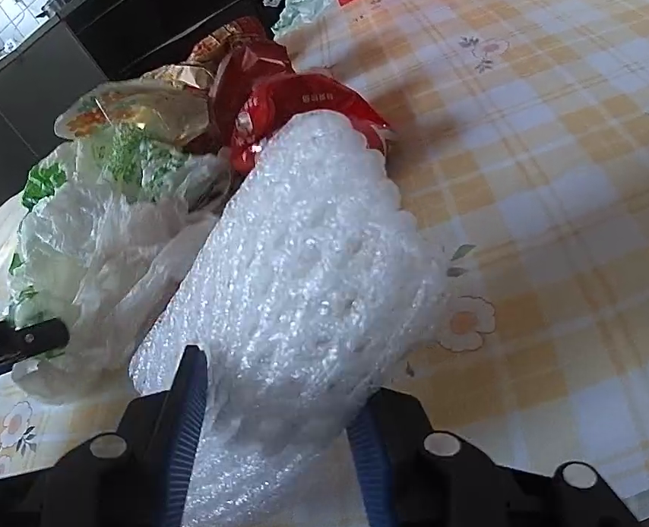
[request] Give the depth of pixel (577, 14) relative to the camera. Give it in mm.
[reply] It's about 296 mm away.
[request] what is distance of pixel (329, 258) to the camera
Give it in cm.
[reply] Estimated at 11.6 cm.
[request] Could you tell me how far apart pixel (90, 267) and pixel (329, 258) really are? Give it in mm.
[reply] approx 154 mm
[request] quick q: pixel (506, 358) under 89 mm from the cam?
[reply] no
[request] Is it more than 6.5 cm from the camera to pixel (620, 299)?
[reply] yes
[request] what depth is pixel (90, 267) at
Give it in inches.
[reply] The depth is 8.4 in.
